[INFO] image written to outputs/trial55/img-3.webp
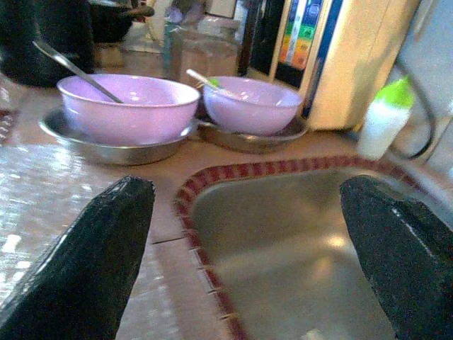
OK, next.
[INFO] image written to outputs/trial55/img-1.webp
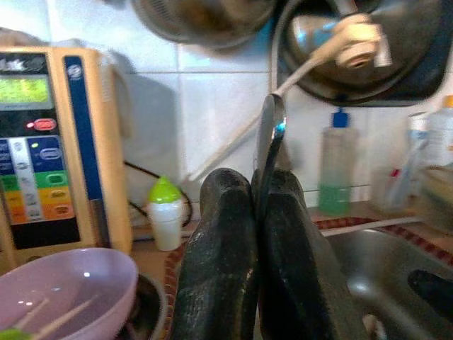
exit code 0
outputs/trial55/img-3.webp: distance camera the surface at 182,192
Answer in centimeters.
27.6 centimetres

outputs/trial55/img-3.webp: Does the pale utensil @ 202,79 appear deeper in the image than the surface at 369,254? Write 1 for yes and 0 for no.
1

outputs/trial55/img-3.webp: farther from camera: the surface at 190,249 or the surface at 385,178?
the surface at 385,178

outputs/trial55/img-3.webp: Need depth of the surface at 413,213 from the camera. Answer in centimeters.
7.0 centimetres

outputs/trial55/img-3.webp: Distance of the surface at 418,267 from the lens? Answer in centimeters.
6.4 centimetres

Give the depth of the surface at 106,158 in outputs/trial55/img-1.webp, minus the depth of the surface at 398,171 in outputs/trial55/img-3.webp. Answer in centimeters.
-6.8 centimetres

